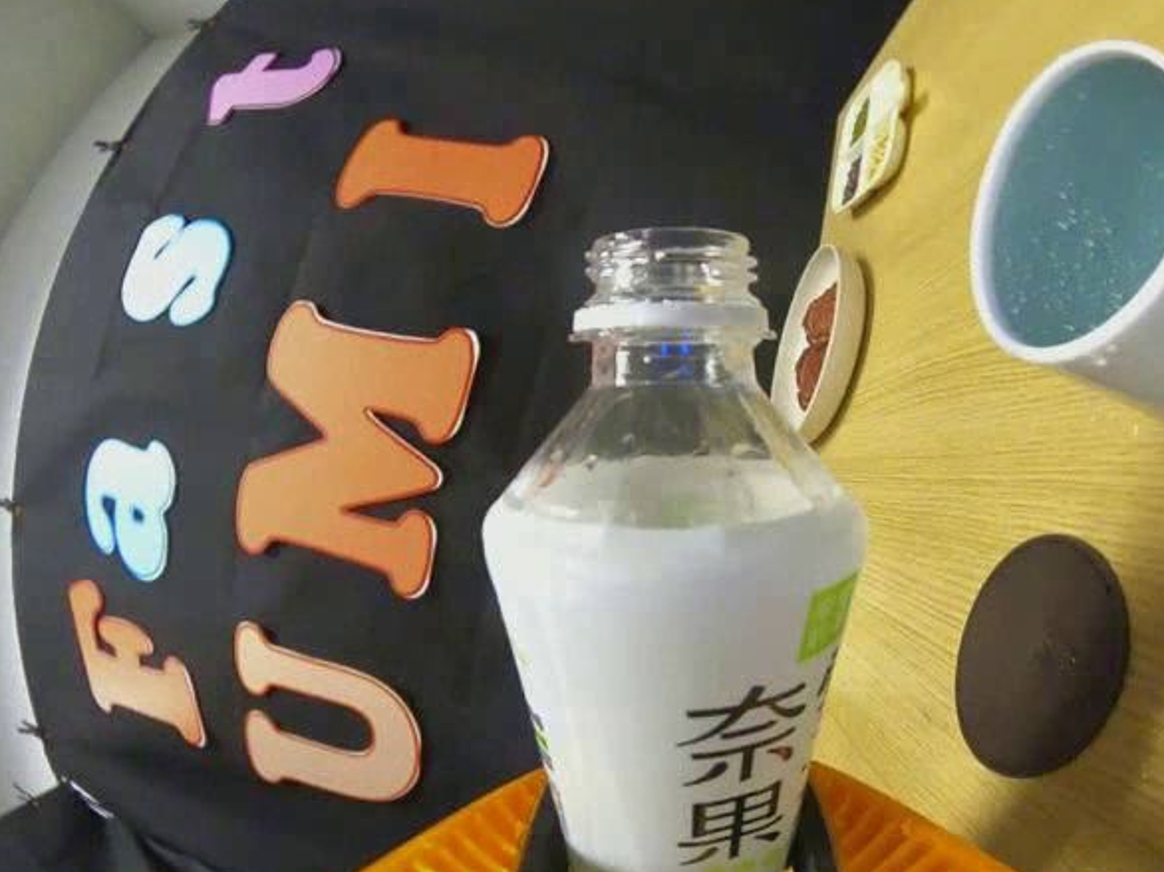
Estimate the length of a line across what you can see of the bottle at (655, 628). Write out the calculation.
True size ≈ 5.3 cm
Edge pixels: (514, 660), (855, 583)
Size in the image = sqrt((855 - 514)^2 + (660 - 583)^2) = 350 px
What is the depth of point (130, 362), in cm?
70.8
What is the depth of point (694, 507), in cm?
8.5
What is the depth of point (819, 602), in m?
0.089
